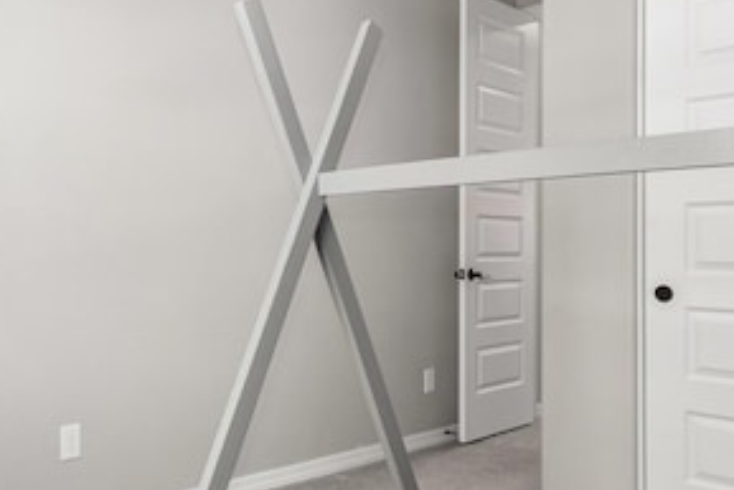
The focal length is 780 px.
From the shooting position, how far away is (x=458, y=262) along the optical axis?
14.2 ft

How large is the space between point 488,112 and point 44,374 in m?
2.68

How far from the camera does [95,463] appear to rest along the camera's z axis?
2649 mm

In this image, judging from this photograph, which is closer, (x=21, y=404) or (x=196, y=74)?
(x=21, y=404)

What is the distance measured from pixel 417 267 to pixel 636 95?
1.50m

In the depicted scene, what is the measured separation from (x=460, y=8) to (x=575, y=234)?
1.59 m

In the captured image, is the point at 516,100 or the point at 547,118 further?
the point at 516,100

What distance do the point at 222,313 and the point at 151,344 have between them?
0.36 metres

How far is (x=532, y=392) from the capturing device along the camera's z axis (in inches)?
182

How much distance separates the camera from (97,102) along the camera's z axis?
8.74 ft

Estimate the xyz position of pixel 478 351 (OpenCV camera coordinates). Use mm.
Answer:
(533, 542, 4150)

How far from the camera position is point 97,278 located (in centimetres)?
267

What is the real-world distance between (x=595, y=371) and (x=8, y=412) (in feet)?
6.79

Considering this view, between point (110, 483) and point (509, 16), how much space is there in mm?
3184

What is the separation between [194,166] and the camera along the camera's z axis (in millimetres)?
3010

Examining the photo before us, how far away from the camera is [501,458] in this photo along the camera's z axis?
3887mm

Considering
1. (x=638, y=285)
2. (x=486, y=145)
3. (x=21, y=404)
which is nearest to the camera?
(x=21, y=404)

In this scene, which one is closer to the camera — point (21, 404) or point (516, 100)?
point (21, 404)

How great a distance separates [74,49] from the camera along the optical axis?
2.59 metres

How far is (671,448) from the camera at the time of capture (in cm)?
287

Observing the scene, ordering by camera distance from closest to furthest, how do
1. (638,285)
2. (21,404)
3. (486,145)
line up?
1. (21,404)
2. (638,285)
3. (486,145)

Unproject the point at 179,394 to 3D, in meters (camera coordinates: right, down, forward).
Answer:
(-0.74, 0.58, 2.94)

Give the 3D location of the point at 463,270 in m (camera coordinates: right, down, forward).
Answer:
(0.45, 0.13, 4.05)
